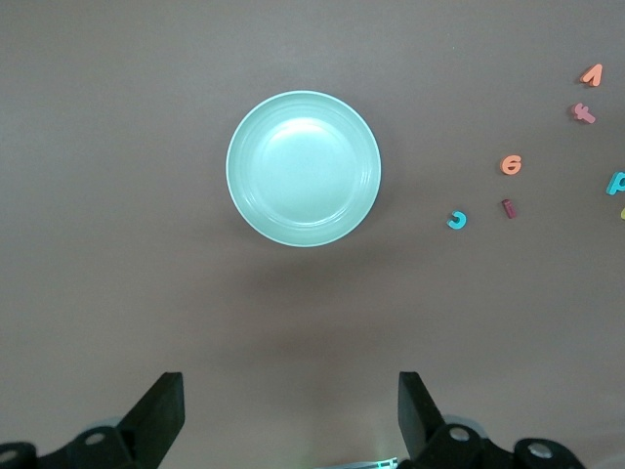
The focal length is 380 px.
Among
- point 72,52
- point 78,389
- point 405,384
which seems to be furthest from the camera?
point 78,389

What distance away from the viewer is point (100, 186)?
51.0 centimetres

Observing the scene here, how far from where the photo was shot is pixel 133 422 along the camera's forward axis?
114mm

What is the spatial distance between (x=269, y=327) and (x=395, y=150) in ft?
1.033

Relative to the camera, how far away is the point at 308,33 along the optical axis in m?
0.461

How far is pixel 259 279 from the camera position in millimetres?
550

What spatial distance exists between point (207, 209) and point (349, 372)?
0.331 metres

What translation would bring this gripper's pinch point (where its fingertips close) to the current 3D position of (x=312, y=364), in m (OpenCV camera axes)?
(0.006, 0.135, 0.426)

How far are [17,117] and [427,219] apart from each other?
0.558 meters

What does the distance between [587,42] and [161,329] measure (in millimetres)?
694

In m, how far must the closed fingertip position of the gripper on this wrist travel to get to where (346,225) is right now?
0.354

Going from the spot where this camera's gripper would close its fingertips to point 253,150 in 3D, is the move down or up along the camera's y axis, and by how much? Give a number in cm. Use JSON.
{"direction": "up", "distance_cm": 17.7}

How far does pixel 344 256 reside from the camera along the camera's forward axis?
0.541 meters

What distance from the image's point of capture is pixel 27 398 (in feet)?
1.977

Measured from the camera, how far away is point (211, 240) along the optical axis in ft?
1.749

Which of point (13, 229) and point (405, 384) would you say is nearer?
point (405, 384)

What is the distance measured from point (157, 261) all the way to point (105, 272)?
7.9 cm

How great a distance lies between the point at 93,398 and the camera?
1.981 feet

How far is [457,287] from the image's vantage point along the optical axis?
0.557m

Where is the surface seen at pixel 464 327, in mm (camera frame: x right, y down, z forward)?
(227, 135, 575)

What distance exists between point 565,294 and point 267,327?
45.1cm

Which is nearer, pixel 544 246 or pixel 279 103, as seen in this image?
pixel 279 103

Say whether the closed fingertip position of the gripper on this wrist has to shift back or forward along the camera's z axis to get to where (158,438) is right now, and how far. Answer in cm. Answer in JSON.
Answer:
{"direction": "back", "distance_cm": 3.6}

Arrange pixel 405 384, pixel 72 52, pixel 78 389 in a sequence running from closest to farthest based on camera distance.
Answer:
pixel 405 384
pixel 72 52
pixel 78 389

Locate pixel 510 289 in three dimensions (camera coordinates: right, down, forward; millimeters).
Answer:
(289, 75, 558)

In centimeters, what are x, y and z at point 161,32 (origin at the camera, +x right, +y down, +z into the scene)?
(-18.8, -25.2, 45.9)

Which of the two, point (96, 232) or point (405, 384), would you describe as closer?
point (405, 384)
